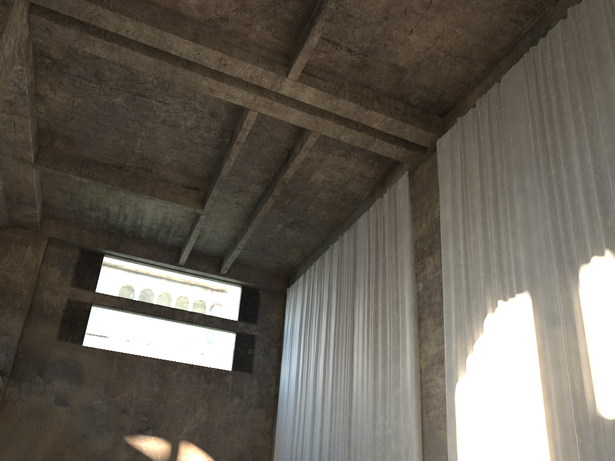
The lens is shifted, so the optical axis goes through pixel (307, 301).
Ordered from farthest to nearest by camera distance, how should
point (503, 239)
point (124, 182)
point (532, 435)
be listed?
point (124, 182), point (503, 239), point (532, 435)

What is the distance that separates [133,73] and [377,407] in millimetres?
8620

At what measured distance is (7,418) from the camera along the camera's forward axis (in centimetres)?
1454

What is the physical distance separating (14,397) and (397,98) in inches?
504

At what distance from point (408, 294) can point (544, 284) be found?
144 inches

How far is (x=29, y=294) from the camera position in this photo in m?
15.5

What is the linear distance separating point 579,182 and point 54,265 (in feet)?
48.6

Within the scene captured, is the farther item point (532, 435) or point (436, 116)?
point (436, 116)

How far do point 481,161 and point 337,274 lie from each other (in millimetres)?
5888

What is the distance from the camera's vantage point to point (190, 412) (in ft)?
54.3

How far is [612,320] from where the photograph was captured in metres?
6.44

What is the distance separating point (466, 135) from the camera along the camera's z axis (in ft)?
33.4

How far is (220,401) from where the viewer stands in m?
17.1

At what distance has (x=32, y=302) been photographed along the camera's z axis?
51.9 feet

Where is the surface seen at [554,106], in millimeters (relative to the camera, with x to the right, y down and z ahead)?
(3790, -3004, 8113)

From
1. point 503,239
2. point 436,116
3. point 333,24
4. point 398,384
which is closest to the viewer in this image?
point 503,239

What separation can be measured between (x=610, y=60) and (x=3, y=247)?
15.8 m

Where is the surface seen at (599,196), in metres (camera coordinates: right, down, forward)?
(3.84, -1.38, 6.94)

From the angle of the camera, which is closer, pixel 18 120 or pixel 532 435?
pixel 532 435

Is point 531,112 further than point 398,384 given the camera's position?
No

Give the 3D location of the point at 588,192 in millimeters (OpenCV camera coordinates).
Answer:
(3821, -1487, 7168)

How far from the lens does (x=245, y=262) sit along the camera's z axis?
1847cm

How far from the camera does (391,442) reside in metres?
10.2
